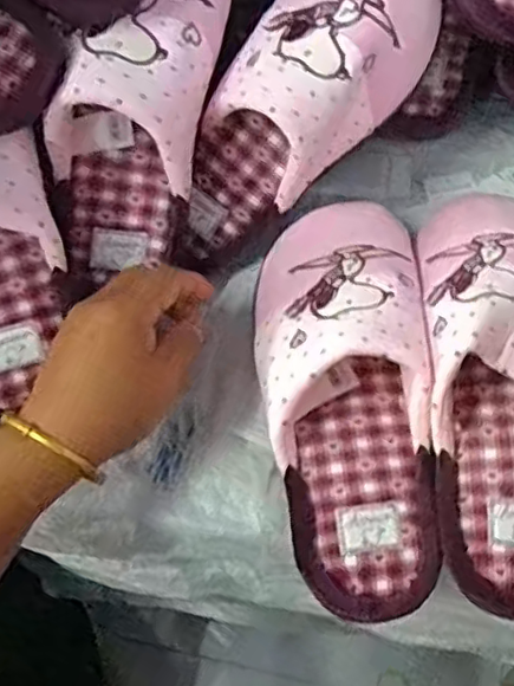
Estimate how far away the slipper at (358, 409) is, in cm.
41.4
